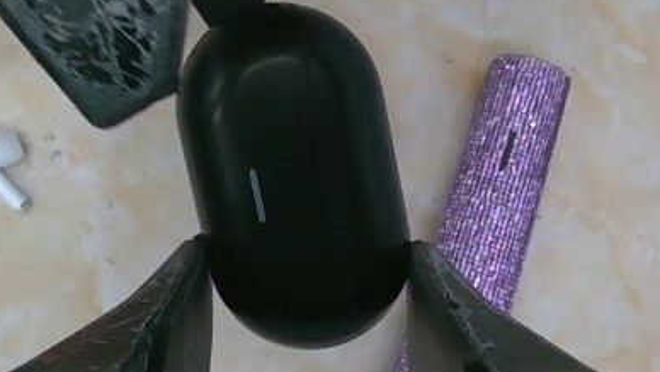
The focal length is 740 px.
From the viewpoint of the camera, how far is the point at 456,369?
0.291ft

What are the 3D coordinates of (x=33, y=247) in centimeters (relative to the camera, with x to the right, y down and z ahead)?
(-11.3, 2.3, 28.2)

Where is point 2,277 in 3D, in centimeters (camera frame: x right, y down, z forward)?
(-12.3, 3.4, 27.8)

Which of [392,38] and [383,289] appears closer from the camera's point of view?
[383,289]

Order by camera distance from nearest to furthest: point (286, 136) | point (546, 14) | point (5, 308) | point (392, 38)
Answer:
point (286, 136)
point (5, 308)
point (392, 38)
point (546, 14)

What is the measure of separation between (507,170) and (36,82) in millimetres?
190

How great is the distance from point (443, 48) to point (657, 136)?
126mm

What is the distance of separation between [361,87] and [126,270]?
18.7cm

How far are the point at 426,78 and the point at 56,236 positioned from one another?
170 mm

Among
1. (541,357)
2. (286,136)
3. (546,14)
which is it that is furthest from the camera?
(546,14)

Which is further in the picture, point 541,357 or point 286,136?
point 286,136

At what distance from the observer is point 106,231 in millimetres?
290

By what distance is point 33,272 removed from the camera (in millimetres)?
282

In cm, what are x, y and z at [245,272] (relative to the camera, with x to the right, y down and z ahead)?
(-1.5, 1.6, 13.5)

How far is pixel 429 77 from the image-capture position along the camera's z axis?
0.333 metres

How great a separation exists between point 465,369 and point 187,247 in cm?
6.5

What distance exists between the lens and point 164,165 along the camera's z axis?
0.973 ft

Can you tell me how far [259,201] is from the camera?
0.131 m

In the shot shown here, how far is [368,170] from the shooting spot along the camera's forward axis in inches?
5.28

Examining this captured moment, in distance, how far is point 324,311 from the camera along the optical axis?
0.449ft

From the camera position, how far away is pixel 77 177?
0.940 feet

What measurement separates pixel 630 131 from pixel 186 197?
0.727 ft

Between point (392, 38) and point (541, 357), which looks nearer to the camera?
point (541, 357)
